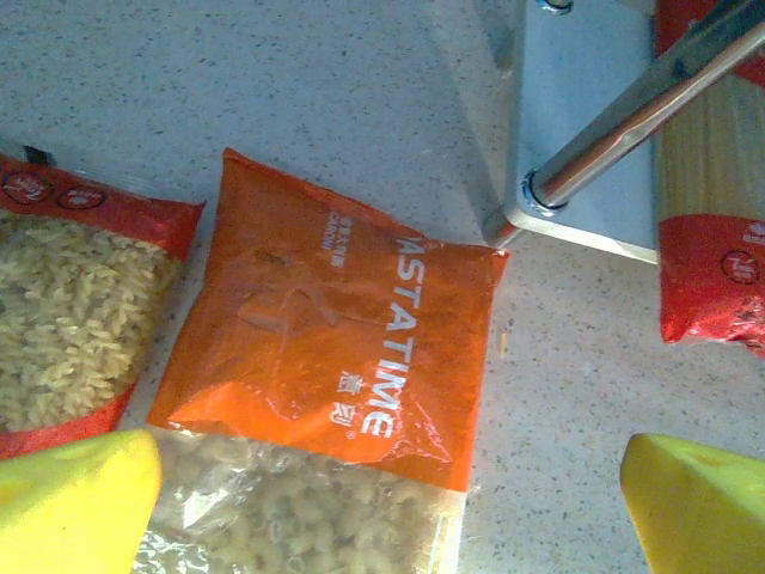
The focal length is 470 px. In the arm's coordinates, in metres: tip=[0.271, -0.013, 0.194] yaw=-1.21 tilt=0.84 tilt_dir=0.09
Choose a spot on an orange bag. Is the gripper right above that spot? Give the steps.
Orange bag: at (335, 335)
Where the gripper would land: (306, 448)
Gap right in the picture ≈ 0.010 m
Gap up in the picture ≈ 0.054 m
Picture right, in the arm's axes = (cos(yaw), sin(yaw)) = (cos(-1.21), sin(-1.21)) = (0.353, -0.936)
Picture up, in the arm's axes = (-sin(yaw), cos(yaw)) = (0.936, 0.353)
Move = gap right · picture right + gap up · picture up = 0.010 · (0.353, -0.936) + 0.054 · (0.936, 0.353) = (0.054, 0.010) m
New position = tip + move = (0.271, -0.013) + (0.054, 0.010) = (0.325, -0.003) m
Distance to move = √(0.054² + 0.010²) = 0.055 m
Lined up (within 0.02 m)? 0.055 ≥ 0.02, so no
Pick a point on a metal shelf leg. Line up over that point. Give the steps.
Metal shelf leg: at (634, 114)
Where the gripper would land: (306, 448)
Gap right in the picture ≈ 0.119 m
Gap up in the picture ≈ 0.137 m
Picture right, in the arm's axes = (cos(yaw), sin(yaw)) = (cos(-1.21), sin(-1.21)) = (0.353, -0.936)
Picture up, in the arm's axes = (-sin(yaw), cos(yaw)) = (0.936, 0.353)
Move = gap right · picture right + gap up · picture up = 0.119 · (0.353, -0.936) + 0.137 · (0.936, 0.353) = (0.170, -0.063) m
New position = tip + move = (0.271, -0.013) + (0.170, -0.063) = (0.441, -0.076) m
Distance to move = √(0.170² + (-0.063)²) = 0.181 m
Already lined up (within 0.02 m)? 0.181 ≥ 0.02, so no
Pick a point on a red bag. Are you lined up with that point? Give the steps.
Red bag: at (73, 311)
Where the gripper would land: (306, 448)
Gap right in the picture ≈ -0.112 m
Gap up in the picture ≈ 0.059 m
Picture right, in the arm's axes = (cos(yaw), sin(yaw)) = (cos(-1.21), sin(-1.21)) = (0.353, -0.936)
Picture up, in the arm's axes = (-sin(yaw), cos(yaw)) = (0.936, 0.353)
Move = gap right · picture right + gap up · picture up = -0.112 · (0.353, -0.936) + 0.059 · (0.936, 0.353) = (0.016, 0.126) m
New position = tip + move = (0.271, -0.013) + (0.016, 0.126) = (0.287, 0.113) m
Distance to move = √(0.016² + 0.126²) = 0.127 m
Lined up (within 0.02 m)? 0.127 ≥ 0.02, so no
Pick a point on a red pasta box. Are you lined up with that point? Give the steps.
Red pasta box: at (711, 239)
Where the gripper would land: (306, 448)
Gap right in the picture ≈ 0.215 m
Gap up in the picture ≈ 0.113 m
Picture right, in the arm's axes = (cos(yaw), sin(yaw)) = (cos(-1.21), sin(-1.21)) = (0.353, -0.936)
Picture up, in the arm's axes = (-sin(yaw), cos(yaw)) = (0.936, 0.353)
Move = gap right · picture right + gap up · picture up = 0.215 · (0.353, -0.936) + 0.113 · (0.936, 0.353) = (0.182, -0.161) m
New position = tip + move = (0.271, -0.013) + (0.182, -0.161) = (0.453, -0.174) m
Distance to move = √(0.182² + (-0.161)²) = 0.243 m
Lined up (within 0.02 m)? 0.243 ≥ 0.02, so no
